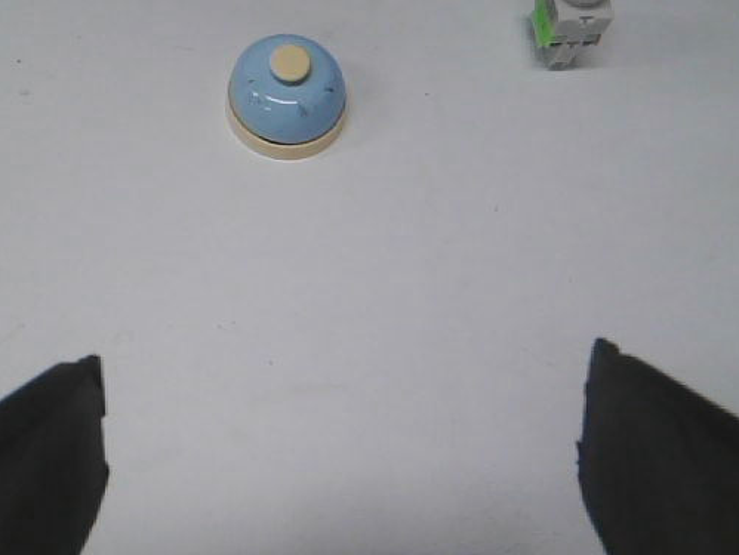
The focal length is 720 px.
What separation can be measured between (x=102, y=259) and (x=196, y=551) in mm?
139

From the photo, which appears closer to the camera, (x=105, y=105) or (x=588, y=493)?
(x=588, y=493)

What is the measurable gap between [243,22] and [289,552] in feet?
0.910

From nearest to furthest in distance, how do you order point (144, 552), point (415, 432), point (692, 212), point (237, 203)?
point (144, 552), point (415, 432), point (237, 203), point (692, 212)

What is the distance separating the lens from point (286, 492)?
1.062 ft

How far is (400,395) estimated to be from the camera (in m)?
0.346

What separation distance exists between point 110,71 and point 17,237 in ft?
0.336

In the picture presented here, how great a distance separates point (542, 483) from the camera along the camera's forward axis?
0.342 metres

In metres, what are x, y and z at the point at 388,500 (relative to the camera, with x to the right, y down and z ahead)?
(0.008, 0.099, 0.329)

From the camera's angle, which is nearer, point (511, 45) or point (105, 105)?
point (105, 105)

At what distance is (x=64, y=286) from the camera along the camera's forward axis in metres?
0.338

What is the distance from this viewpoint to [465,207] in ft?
1.260

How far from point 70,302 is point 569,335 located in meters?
0.241

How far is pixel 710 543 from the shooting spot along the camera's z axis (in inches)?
3.17

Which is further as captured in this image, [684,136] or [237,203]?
[684,136]

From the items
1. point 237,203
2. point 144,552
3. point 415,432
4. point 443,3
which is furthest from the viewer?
point 443,3

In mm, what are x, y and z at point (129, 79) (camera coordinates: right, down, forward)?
(-128, -106, 379)

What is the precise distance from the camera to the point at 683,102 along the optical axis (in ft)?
1.399

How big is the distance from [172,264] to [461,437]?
0.160m

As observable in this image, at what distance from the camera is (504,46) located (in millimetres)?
423

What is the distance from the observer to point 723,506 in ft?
0.258

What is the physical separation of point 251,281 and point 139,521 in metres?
0.116

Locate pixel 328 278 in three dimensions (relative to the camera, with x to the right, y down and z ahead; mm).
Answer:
(-21, 1, 360)
